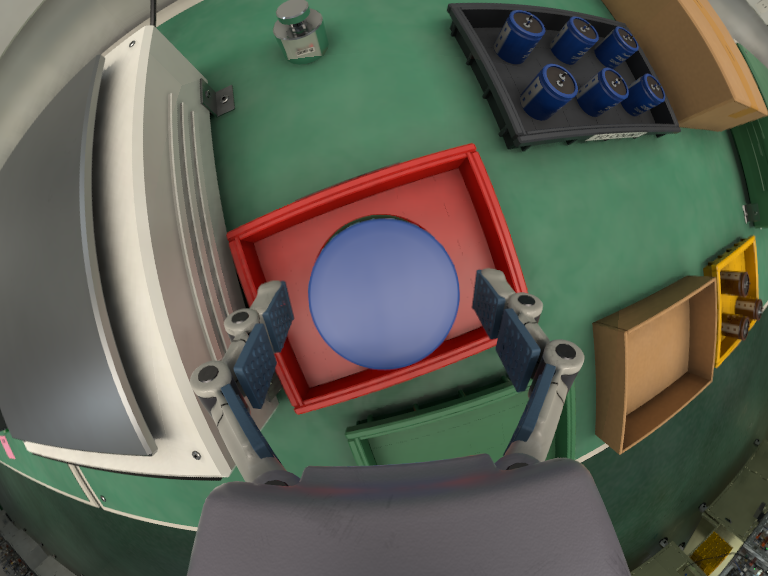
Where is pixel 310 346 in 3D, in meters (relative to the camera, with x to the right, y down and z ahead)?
(-0.059, 0.047, 0.234)

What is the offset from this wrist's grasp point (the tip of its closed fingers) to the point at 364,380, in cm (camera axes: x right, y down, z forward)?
(-1.4, 6.2, 7.5)

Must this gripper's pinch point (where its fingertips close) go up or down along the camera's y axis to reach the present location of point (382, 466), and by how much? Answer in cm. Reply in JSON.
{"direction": "down", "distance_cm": 2.8}

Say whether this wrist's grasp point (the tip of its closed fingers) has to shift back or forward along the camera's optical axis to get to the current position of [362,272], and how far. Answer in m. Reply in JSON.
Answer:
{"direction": "back", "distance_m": 0.051}

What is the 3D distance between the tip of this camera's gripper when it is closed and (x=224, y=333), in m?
0.11

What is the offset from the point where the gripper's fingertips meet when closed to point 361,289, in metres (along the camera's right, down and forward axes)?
(-0.006, -0.006, -0.050)

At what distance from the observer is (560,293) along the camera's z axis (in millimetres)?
239

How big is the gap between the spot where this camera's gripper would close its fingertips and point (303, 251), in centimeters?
11.4

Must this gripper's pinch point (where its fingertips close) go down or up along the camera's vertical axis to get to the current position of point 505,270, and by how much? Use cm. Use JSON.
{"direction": "up", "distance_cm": 2.0}

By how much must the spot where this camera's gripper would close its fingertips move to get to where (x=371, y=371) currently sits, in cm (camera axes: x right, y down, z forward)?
(-0.9, 5.9, 9.0)

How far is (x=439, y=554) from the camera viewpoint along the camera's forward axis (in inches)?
1.24

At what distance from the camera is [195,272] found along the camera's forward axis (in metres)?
0.16

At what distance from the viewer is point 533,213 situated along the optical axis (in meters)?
0.23

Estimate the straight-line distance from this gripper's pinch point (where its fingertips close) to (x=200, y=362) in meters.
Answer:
0.11

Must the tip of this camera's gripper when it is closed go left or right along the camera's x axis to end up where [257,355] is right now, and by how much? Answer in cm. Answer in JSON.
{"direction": "left", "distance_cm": 4.6}

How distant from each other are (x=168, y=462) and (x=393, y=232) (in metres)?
0.19

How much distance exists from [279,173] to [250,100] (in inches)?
3.44

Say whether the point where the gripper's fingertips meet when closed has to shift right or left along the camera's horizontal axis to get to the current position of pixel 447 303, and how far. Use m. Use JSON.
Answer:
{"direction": "right", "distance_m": 0.020}

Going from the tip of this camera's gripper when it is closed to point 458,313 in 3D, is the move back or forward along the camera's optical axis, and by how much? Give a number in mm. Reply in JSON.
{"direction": "forward", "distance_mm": 95}

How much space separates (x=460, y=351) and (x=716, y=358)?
41.1cm
